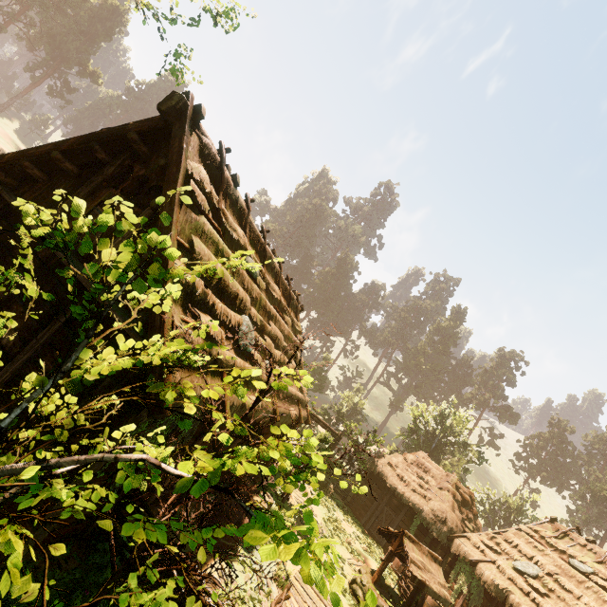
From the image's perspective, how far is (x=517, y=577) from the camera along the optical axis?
13.8m

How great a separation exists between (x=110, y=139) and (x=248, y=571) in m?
11.6

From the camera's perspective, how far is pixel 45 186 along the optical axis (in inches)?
300

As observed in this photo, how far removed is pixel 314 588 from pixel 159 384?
11855mm

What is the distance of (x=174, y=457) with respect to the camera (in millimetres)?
6957

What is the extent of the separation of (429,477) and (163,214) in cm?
2376

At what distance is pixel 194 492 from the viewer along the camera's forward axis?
5.94 feet

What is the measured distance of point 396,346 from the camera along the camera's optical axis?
68125 millimetres

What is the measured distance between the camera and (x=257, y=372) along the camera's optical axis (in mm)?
2174

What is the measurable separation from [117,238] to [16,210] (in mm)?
2585

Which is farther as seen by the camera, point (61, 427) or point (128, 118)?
point (128, 118)

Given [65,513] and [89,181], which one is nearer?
[65,513]

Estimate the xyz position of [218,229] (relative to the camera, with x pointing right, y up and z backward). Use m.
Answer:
(-2.07, 1.79, -7.39)

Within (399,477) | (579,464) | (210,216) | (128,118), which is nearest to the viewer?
(210,216)

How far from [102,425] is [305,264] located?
205 feet

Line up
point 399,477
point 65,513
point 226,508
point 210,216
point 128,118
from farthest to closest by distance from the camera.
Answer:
point 128,118 > point 399,477 > point 226,508 > point 210,216 > point 65,513

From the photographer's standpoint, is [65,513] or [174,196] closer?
[65,513]

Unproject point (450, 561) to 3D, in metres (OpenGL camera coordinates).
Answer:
(8.04, -14.04, -16.55)

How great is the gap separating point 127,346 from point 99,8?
9293 centimetres

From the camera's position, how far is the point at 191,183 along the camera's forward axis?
19.9ft

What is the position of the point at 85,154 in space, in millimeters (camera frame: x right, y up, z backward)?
(-5351, 3672, -7461)

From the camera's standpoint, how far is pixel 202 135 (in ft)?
23.7

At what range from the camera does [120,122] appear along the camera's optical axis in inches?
3081
